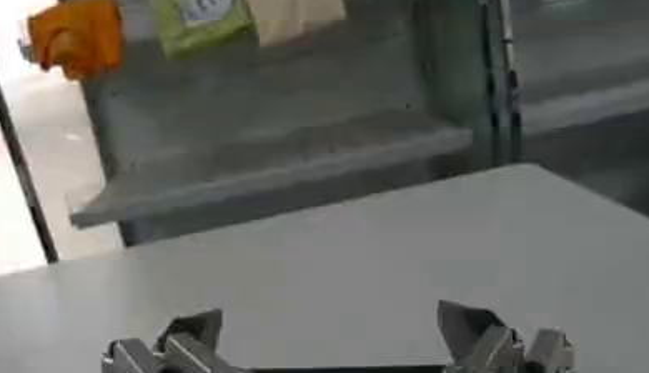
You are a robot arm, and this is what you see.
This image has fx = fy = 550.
Relative to the camera, the surface at (72,40) sits at a depth of 1.103 metres.
The z-distance from the camera to the surface at (566,273) is 0.407 metres.
Of the surface at (536,313) and the surface at (495,272), the more remote from the camera is the surface at (495,272).
From the lens, the surface at (243,120) is about 1.547 metres away.
Relative to the camera, the surface at (69,180) sits at a depth of 1.784 metres.
The photo places the surface at (57,132) at a depth of 1.748 metres.
